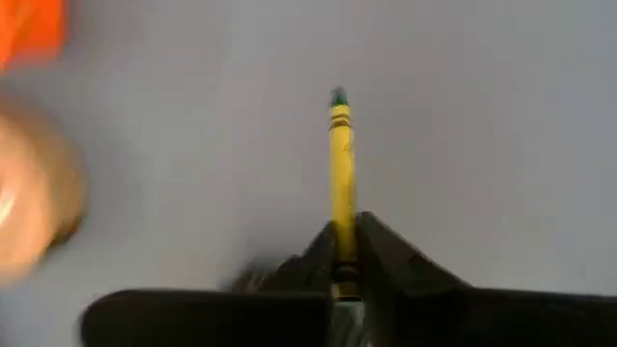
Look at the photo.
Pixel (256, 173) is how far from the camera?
24 cm
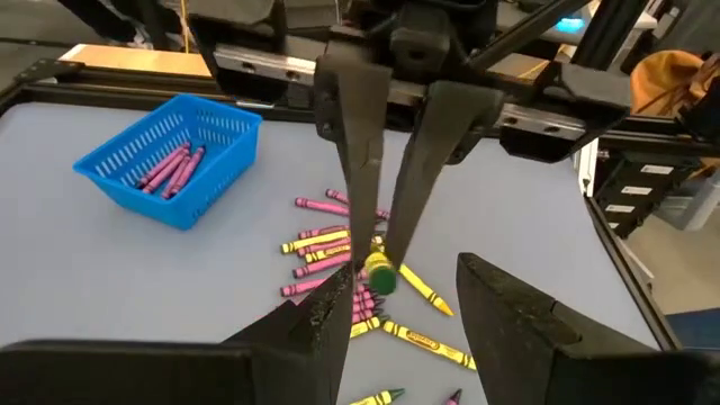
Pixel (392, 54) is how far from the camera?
14 cm
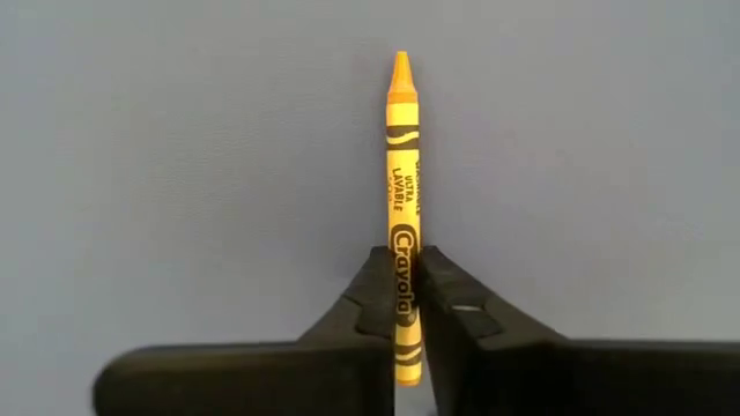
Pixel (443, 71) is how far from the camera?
9 cm
